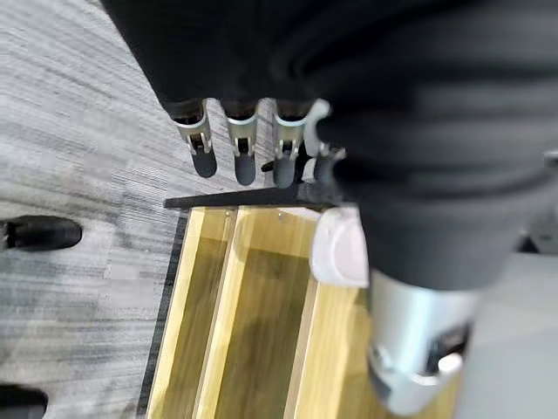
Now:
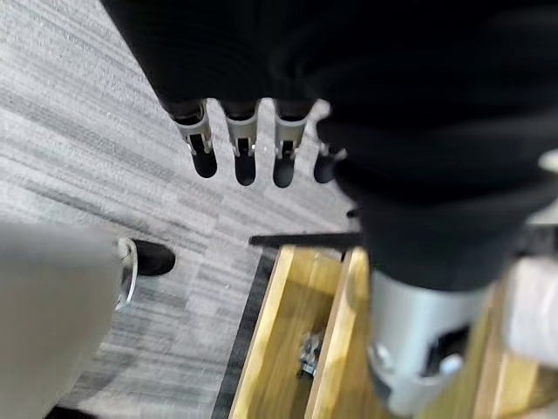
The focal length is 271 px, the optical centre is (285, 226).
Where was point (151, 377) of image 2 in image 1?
[81, 342]
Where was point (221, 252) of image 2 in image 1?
[133, 219]
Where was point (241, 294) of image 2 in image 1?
[163, 256]
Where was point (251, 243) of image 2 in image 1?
[166, 206]
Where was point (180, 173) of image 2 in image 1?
[71, 140]
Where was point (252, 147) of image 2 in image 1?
on the gripper
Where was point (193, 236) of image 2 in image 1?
[100, 207]
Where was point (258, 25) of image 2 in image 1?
on the gripper
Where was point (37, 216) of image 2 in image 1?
out of view
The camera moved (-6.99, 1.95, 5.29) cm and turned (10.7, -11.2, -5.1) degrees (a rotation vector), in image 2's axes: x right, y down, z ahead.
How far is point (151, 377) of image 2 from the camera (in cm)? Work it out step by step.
Same point in image 1: (81, 342)
Lens distortion: small
Without the rotation = (81, 342) rotated by (-10.7, 11.2, 5.1) degrees = (130, 372)
Disparity in x = 130 - 151 = -21 px
Pixels from centre = 130 - 285 = -155 px
Depth = (focal length * move right - pixels from centre * move ahead) / disparity = (271 * (-6.99) - (-155) * 5.29) / (-21) = (-1894.29 - (-819.95)) / (-21) = -1074.34 / (-21) = 51.2 cm
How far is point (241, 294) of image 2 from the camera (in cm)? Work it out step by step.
Same point in image 1: (163, 256)
Lens distortion: small
Without the rotation = (163, 256) rotated by (-10.7, 11.2, 5.1) degrees = (215, 297)
Disparity in x = 215 - 241 = -26 px
Pixels from centre = 215 - 285 = -70 px
Depth = (focal length * move right - pixels from centre * move ahead) / disparity = (271 * (-6.99) - (-70) * 5.29) / (-26) = (-1894.29 - (-370.3)) / (-26) = -1523.99 / (-26) = 58.6 cm
